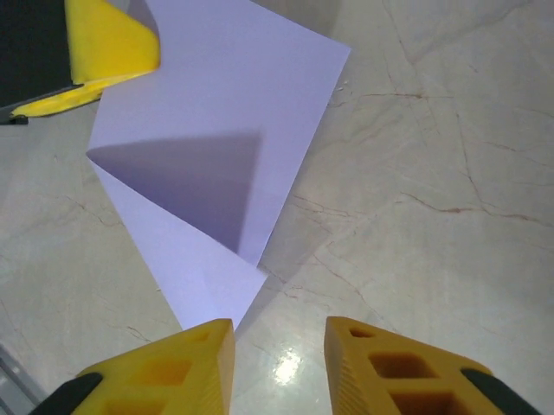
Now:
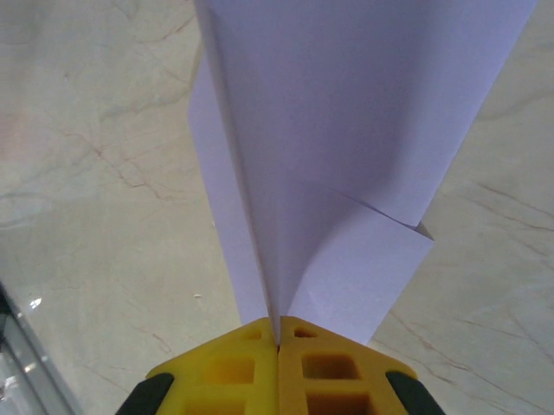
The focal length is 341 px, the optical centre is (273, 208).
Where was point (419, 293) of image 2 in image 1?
[275, 255]
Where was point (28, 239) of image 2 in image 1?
[15, 282]
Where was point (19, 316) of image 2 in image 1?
[2, 352]
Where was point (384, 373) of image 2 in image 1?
on the gripper
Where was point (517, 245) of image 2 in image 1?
[310, 222]
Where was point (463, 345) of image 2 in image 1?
[297, 277]
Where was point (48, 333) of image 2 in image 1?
[34, 357]
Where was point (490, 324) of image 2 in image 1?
[306, 263]
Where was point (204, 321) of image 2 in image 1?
[163, 305]
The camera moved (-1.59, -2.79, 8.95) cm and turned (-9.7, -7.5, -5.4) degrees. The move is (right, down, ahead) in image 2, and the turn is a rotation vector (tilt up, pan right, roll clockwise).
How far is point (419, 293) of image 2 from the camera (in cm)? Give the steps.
Match in image 1: (275, 255)
Lens distortion: small
Without the rotation = (275, 255) rotated by (9.7, 7.5, 5.4) degrees = (318, 199)
Disparity in x = 318 - 419 = -101 px
Pixels from centre = 318 - 273 = 45 px
Depth = (focal length * move right - pixels from centre * move ahead) / disparity = (341 * (-1.59) - 45 * 8.95) / (-101) = (-542.19 - 402.75) / (-101) = -944.94 / (-101) = 9.4 cm
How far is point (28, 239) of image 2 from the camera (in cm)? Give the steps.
Match in image 1: (15, 282)
Lens distortion: small
Without the rotation = (15, 282) rotated by (9.7, 7.5, 5.4) degrees = (80, 199)
Disparity in x = 80 - 28 = 52 px
Pixels from centre = 80 - 273 = -193 px
Depth = (focal length * move right - pixels from centre * move ahead) / disparity = (341 * (-1.59) - (-193) * 8.95) / 52 = (-542.19 - (-1727.35)) / 52 = 1185.16 / 52 = 22.8 cm
